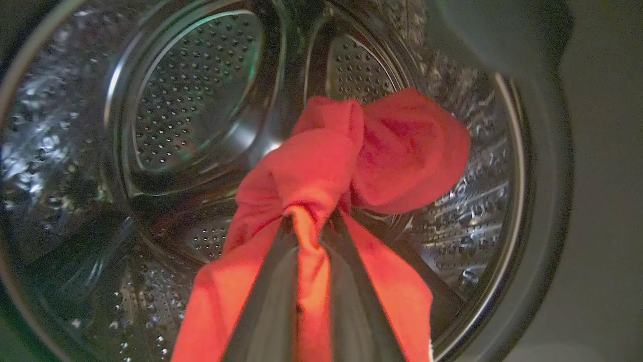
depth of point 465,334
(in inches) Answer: around 6.8 inches
